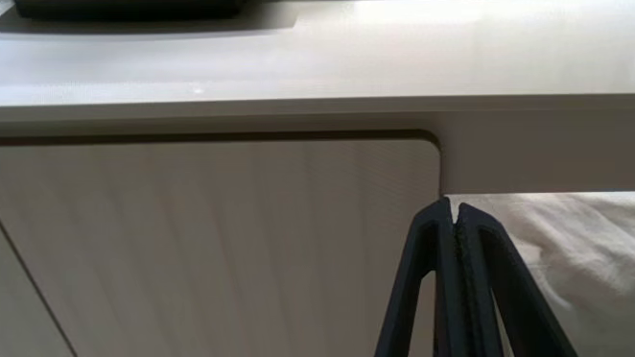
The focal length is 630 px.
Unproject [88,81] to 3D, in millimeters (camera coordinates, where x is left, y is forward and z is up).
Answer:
(190, 570, 80)

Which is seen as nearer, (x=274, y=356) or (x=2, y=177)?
(x=2, y=177)

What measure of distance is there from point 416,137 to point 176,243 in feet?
0.831

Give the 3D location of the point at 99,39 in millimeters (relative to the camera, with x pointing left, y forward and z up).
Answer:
(203, 642, 128)

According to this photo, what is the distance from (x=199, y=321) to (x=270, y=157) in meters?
0.233

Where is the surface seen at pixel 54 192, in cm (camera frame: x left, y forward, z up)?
(23.0, 59.0, -1.4)

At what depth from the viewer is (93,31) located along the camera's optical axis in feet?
2.166

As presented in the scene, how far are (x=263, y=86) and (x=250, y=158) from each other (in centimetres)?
6.1

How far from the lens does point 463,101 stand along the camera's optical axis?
0.506m

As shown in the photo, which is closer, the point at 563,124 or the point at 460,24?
the point at 563,124

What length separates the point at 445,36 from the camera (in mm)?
596

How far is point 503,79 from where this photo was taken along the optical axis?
20.47 inches

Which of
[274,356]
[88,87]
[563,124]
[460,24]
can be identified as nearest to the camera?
[563,124]

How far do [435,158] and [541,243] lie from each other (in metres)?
0.350

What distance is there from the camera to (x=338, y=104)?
0.517 meters

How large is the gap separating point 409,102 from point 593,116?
0.153 meters

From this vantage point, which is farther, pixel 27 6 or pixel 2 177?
pixel 27 6

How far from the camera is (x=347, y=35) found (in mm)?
614

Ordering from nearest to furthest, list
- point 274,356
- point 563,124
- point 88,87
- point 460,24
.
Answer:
point 563,124
point 88,87
point 460,24
point 274,356

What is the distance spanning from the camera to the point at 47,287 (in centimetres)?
66.6

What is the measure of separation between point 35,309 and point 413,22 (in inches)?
19.34

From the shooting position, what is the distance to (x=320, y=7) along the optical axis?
678mm

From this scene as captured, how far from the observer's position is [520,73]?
0.527m
